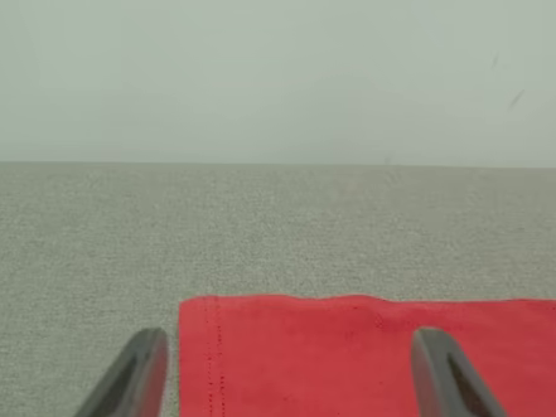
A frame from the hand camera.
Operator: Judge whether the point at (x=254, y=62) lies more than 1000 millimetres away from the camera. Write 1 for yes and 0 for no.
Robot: 0
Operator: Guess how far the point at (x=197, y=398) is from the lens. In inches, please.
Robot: That's 9.2 inches.
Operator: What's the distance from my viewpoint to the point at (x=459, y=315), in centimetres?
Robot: 28.0 centimetres from the camera.
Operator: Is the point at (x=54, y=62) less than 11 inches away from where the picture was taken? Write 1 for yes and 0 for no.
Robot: 0
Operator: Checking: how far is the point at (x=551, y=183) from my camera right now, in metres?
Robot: The depth is 0.448 metres.
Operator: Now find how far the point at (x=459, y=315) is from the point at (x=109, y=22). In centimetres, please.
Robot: It's about 39.8 centimetres.
